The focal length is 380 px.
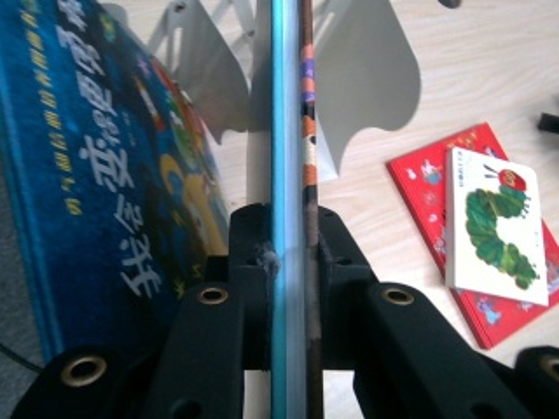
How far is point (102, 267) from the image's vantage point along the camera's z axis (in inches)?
5.67

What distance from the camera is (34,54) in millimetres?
146

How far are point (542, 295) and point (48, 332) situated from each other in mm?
538

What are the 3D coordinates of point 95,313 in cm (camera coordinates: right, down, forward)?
(-6.5, 3.7, 12.9)

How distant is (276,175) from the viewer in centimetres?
8.8

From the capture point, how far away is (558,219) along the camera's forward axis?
0.552 metres

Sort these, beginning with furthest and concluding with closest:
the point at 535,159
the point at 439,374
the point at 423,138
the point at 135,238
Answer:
the point at 535,159 > the point at 423,138 > the point at 135,238 > the point at 439,374

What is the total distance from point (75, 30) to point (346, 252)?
7.48 inches

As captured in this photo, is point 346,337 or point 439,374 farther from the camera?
point 346,337

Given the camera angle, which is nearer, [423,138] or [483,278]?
[483,278]

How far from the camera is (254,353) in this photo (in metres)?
0.079

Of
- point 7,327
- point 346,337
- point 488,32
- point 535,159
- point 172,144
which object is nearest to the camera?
point 346,337

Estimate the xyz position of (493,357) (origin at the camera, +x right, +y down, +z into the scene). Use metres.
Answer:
(0.249, 0.173, 0.463)

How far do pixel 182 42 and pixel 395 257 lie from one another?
1.078ft

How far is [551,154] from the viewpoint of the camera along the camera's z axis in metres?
0.582

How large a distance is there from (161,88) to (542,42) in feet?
2.110

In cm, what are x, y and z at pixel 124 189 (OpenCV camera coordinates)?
(-7.8, -1.0, 18.5)

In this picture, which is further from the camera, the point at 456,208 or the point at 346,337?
the point at 456,208

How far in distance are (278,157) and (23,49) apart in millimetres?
124

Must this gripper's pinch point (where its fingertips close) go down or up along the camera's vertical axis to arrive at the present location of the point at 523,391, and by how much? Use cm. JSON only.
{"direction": "down", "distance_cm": 2.0}

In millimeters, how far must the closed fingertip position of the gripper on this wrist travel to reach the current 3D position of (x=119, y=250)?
85

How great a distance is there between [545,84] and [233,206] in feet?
1.776

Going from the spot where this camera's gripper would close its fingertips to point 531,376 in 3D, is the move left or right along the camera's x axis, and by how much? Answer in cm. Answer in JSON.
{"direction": "right", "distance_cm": 3.7}

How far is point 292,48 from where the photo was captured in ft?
0.313

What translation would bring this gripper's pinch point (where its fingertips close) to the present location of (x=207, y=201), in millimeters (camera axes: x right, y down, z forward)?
(-64, -14, 214)

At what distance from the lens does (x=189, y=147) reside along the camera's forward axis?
327 millimetres

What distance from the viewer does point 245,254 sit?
8.5cm
